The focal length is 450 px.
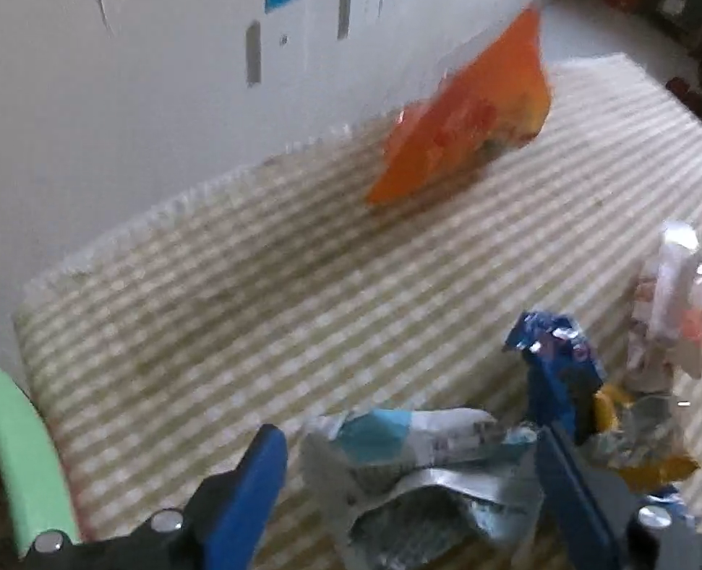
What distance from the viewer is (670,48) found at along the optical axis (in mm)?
1450

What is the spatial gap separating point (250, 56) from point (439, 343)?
45.0 centimetres

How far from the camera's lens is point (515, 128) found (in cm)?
19.9

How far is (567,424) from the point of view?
0.14 metres

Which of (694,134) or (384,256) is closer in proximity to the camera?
(384,256)

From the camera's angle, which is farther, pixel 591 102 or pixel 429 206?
pixel 591 102

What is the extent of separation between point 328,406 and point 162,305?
0.290 ft

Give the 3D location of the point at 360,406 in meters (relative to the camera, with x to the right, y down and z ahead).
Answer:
(0.003, 0.048, 0.172)

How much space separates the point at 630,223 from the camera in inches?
9.08

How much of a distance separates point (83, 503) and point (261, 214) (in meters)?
0.16

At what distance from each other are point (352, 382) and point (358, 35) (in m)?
0.63

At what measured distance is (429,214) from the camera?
0.727 ft

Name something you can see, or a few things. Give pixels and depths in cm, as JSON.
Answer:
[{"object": "orange bag", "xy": [460, 115], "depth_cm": 18.1}, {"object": "striped tablecloth", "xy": [272, 311], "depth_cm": 19.1}, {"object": "white Pocky pack", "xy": [669, 303], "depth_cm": 16.4}]

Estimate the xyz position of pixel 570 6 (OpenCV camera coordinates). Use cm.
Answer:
(88.6, -123.5, 147.4)

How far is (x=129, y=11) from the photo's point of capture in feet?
1.00

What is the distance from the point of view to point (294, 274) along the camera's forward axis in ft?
0.66

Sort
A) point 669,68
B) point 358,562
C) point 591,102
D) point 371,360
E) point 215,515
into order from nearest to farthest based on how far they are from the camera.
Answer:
point 215,515
point 358,562
point 371,360
point 591,102
point 669,68

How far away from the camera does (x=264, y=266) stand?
0.20 metres
